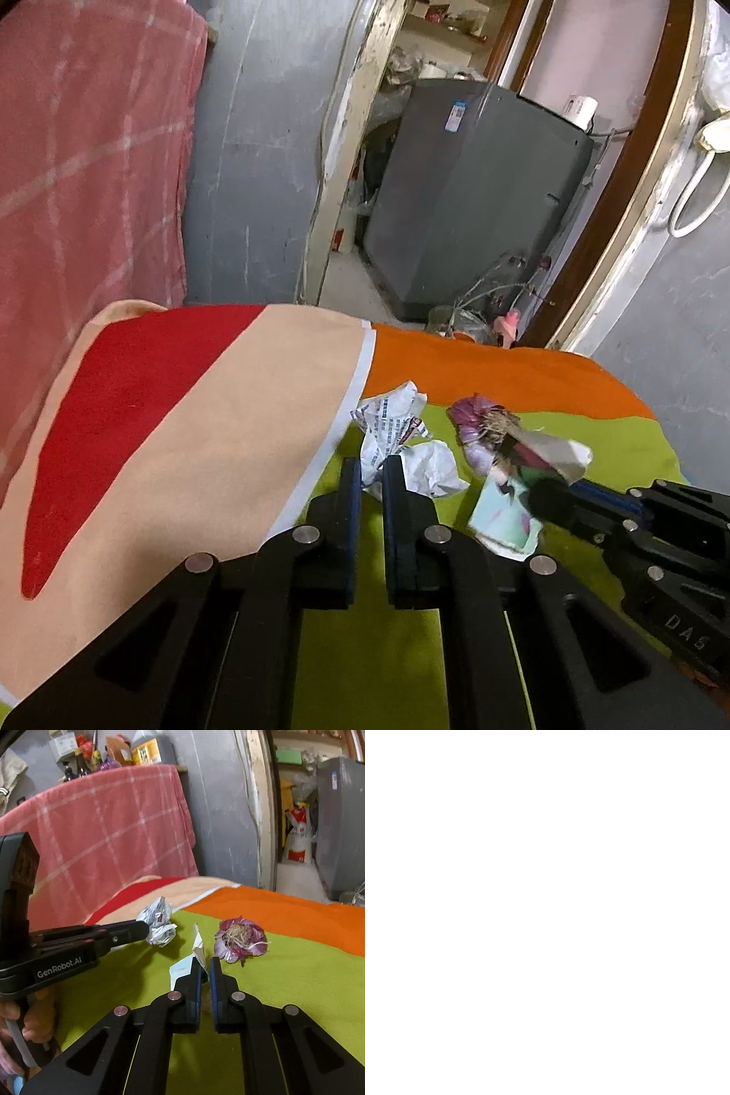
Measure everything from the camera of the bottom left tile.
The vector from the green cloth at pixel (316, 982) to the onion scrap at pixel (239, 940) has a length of 3.1 in.
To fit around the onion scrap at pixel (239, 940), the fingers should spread 2.0 in.
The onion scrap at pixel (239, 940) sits 5.8 in from the camera.
